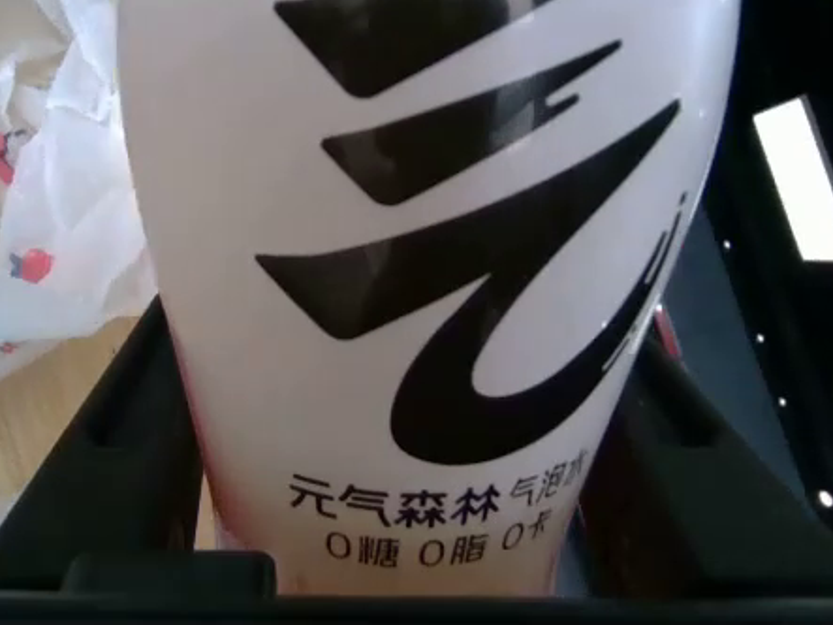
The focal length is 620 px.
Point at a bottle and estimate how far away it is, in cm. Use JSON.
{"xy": [424, 115], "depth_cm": 5.2}
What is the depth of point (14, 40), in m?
0.318
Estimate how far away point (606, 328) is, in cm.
6.7
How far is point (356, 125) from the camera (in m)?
0.053
